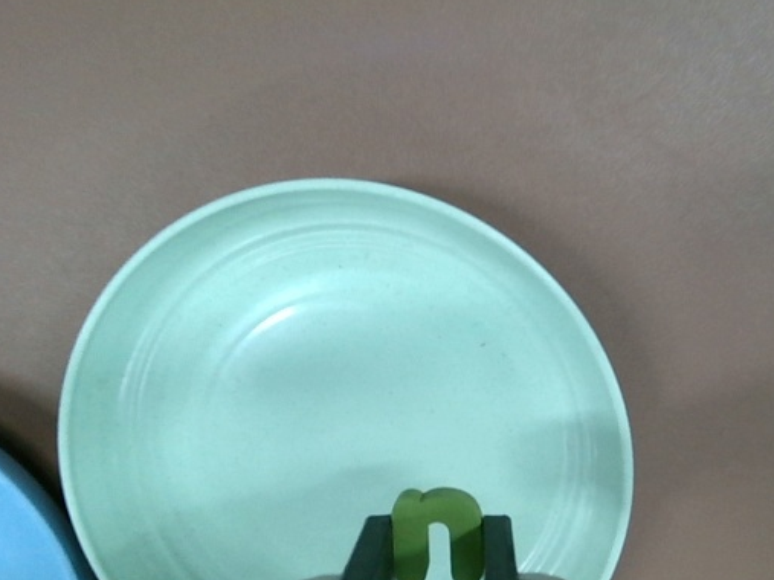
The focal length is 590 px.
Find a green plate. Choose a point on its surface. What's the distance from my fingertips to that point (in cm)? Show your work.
Where the fingertips would meet: pixel (437, 545), depth ≈ 16.4 cm
Green plate: pixel (318, 350), depth ≈ 21.6 cm
Forward = object depth - fingertip depth = 21.6 - 16.4 = 5.2 cm
Right of the fingertips ≈ -4.7 cm
Down from the fingertips ≈ -5.3 cm
Total distance = √(forward² + right² + down²) = √(5.2² + (-4.7)² + (-5.3)²) = 8.8 cm
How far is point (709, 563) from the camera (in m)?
0.229
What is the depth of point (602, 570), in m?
0.203
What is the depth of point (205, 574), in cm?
23.0
